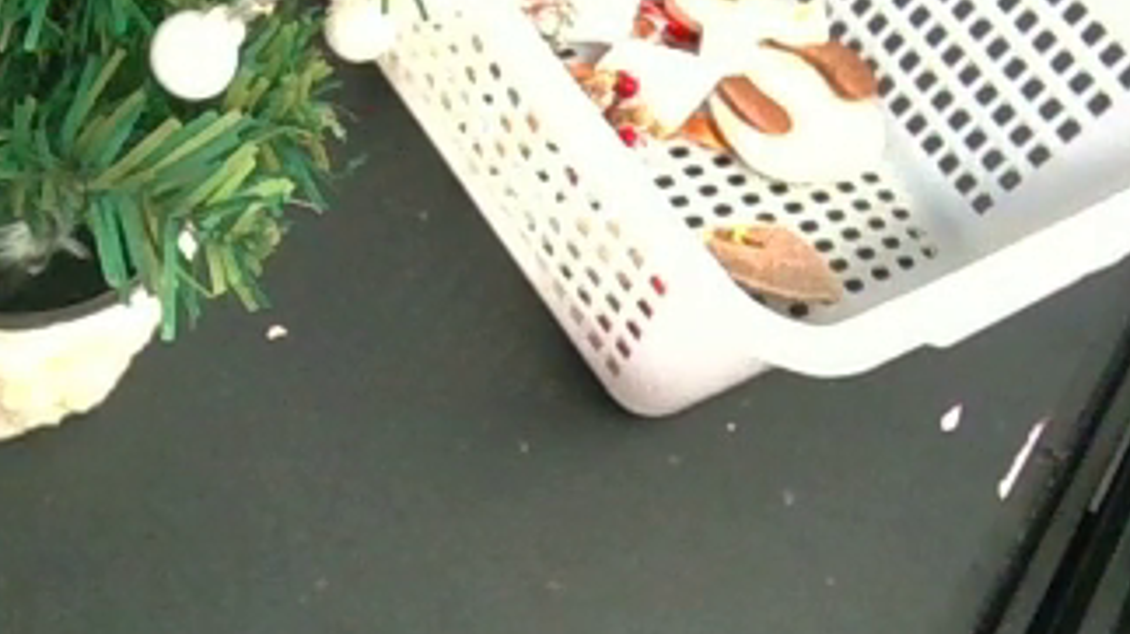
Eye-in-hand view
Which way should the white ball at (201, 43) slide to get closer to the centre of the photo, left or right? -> right
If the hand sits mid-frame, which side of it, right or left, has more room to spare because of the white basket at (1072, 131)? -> left
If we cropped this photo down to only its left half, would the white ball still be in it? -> yes
